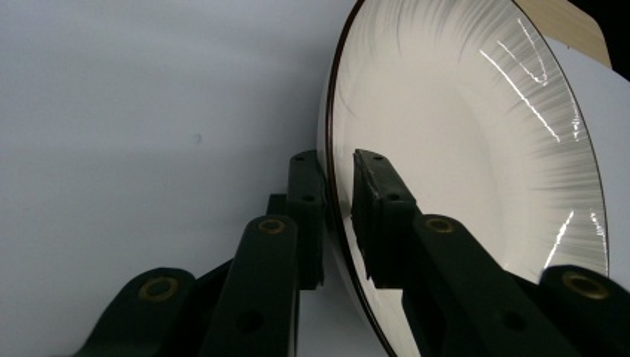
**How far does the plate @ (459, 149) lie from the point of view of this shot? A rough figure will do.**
16 centimeters

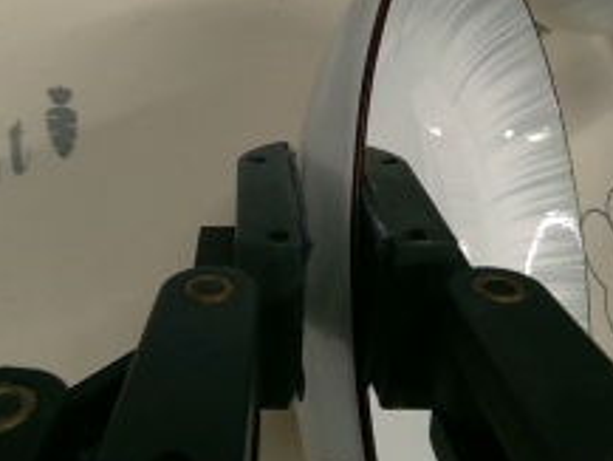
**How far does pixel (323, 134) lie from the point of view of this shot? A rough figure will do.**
10 centimeters

